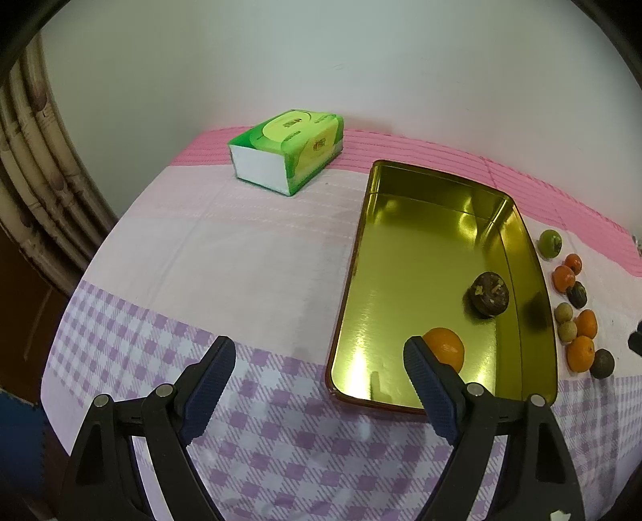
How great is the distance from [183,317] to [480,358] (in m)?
0.264

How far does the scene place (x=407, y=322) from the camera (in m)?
0.194

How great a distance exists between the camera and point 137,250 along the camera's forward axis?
0.819 ft

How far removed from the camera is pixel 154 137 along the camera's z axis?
18.46 inches

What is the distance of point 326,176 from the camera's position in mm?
307

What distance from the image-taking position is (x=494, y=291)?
0.177 m

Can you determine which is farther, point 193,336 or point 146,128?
point 146,128

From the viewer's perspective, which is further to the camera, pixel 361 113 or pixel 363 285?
pixel 361 113

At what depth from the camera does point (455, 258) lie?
0.230m

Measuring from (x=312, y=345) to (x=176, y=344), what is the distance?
0.389 ft

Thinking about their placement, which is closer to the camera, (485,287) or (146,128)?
(485,287)

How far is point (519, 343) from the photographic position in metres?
0.171

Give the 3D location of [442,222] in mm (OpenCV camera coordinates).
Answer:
(142, -57, 258)

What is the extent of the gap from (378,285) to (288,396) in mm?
120

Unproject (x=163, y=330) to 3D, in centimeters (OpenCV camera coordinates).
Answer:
(-14.3, 5.3, 18.9)

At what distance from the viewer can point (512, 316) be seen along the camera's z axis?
18.8cm

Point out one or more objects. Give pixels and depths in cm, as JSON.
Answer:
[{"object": "dark brown fruit", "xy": [488, 295], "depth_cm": 17.9}, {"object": "gold metal tray", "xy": [405, 249], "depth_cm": 23.7}, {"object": "green tissue box", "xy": [289, 150], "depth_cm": 24.3}]

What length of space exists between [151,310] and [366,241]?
0.739 feet
